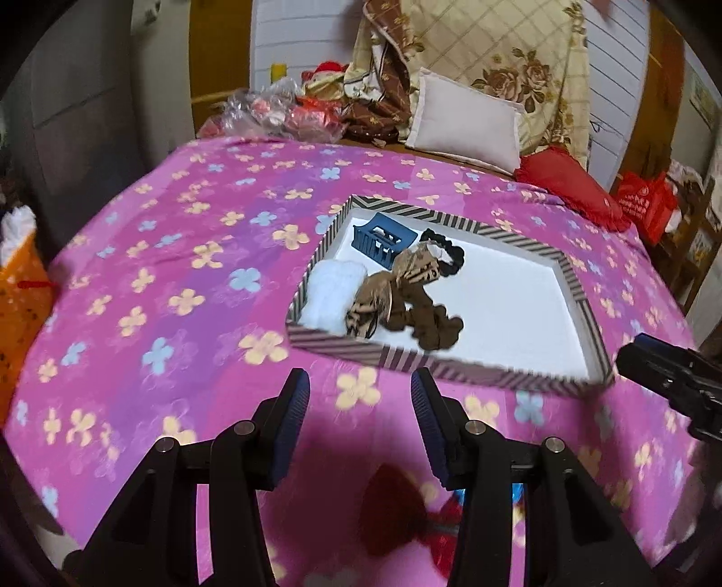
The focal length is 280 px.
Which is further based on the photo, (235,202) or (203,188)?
(203,188)

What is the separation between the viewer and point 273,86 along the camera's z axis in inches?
27.92

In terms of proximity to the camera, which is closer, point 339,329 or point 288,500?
point 288,500

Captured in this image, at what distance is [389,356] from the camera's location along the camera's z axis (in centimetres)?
21.1

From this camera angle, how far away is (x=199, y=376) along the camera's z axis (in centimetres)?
20.7

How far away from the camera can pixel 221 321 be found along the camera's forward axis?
248mm

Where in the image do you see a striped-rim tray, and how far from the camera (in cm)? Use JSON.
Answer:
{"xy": [582, 307], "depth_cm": 27.4}

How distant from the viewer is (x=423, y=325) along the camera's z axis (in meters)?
0.237

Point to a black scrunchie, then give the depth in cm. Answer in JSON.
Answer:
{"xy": [445, 253], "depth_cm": 34.7}

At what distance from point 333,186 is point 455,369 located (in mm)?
379

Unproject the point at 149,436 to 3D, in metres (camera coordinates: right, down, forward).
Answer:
(-0.176, 0.110, 0.160)

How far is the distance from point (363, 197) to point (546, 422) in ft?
1.129

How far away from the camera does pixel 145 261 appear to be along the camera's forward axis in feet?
0.969

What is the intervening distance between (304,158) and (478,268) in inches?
17.84

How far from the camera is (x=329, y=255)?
0.997ft

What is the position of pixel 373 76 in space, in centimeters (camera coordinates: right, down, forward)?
(4.1, -77.9, 71.9)

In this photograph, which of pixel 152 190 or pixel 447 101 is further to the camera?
pixel 447 101

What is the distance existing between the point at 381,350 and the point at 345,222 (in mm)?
203

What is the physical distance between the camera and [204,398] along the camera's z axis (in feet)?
0.635

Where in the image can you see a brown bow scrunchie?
(397, 294)
